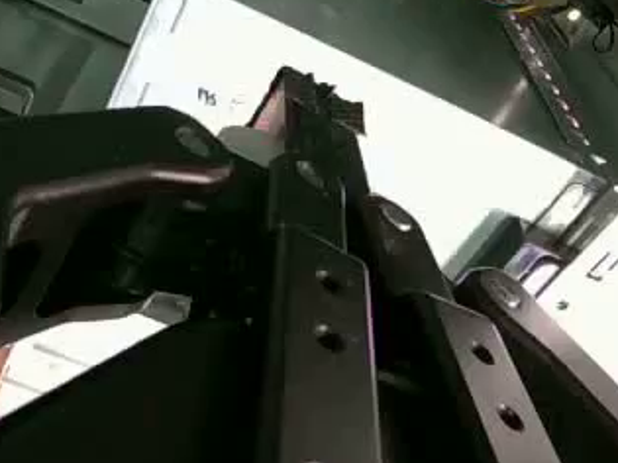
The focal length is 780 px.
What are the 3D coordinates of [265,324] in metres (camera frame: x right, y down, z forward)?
(-0.005, 0.010, 0.085)

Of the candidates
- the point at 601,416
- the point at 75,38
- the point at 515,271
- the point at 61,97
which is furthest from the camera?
the point at 75,38

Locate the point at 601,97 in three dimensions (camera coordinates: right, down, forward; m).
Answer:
(0.102, -0.047, 0.274)

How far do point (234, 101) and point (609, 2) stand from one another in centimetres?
11.4

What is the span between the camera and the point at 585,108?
0.271m

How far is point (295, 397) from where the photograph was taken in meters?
0.073

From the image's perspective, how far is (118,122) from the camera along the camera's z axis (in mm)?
105

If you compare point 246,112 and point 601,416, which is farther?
point 246,112

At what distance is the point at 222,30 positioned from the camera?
20.0cm

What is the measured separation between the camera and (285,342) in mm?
79

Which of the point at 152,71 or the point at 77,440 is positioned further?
the point at 152,71

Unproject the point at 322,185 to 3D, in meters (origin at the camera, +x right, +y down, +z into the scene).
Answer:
(0.002, -0.007, 0.121)

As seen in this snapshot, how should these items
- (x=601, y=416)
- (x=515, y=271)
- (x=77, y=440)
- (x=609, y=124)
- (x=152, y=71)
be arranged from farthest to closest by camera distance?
(x=609, y=124) → (x=515, y=271) → (x=152, y=71) → (x=601, y=416) → (x=77, y=440)

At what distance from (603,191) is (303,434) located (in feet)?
0.596

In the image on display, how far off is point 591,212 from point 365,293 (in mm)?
154

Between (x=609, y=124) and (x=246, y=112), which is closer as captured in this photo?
(x=246, y=112)

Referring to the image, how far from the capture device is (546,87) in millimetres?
270

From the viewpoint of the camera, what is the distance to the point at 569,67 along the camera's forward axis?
298mm

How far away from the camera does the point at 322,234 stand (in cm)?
10.6

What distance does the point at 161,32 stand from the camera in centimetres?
20.0

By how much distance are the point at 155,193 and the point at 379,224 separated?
0.122ft

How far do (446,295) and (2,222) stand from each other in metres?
0.062

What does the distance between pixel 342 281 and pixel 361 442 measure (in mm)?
26
